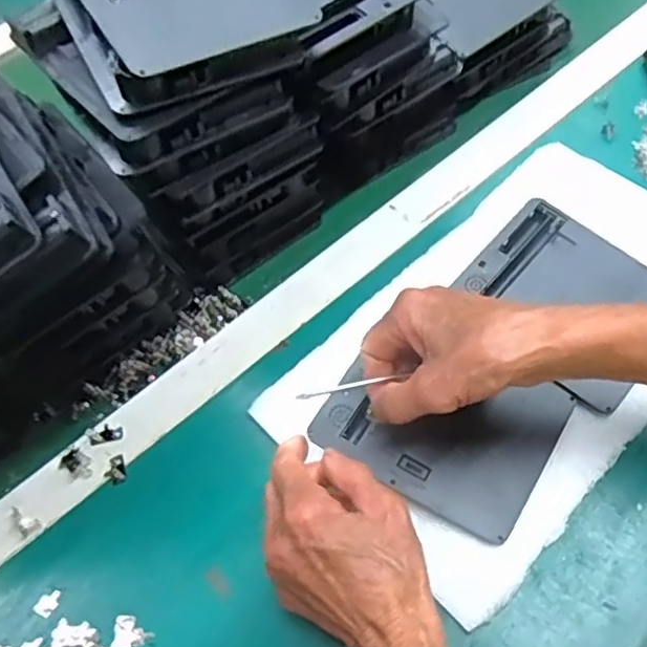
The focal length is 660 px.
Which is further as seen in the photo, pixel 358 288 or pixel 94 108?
pixel 358 288

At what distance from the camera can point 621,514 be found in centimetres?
35.8

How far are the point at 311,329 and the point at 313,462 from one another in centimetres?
11.8

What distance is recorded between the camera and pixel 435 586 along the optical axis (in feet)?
1.155

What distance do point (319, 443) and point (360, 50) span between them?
0.247 metres

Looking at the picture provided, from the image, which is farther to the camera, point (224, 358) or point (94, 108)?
point (224, 358)

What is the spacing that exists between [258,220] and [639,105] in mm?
321

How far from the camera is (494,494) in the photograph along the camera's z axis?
1.220ft

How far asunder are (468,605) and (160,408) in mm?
239

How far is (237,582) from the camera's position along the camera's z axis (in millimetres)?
389

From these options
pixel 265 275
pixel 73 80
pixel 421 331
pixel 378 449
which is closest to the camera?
pixel 421 331

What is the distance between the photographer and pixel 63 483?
0.444 metres

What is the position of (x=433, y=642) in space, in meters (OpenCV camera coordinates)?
(0.051, 0.151, 0.293)

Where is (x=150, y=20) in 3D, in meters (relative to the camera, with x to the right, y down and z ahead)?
(-0.089, -0.161, 0.407)

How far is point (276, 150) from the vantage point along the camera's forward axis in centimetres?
45.4

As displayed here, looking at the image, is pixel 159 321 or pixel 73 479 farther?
pixel 159 321

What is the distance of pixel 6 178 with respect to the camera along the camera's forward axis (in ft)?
1.206

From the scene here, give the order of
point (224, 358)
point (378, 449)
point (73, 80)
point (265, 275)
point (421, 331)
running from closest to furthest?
point (421, 331), point (378, 449), point (73, 80), point (224, 358), point (265, 275)

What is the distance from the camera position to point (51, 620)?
396 mm

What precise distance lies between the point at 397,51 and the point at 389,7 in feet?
0.087

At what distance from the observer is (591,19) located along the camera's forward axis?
26.92 inches

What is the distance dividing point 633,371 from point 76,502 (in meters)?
0.344

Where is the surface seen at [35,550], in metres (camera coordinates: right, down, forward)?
(-0.172, 0.140, 0.424)
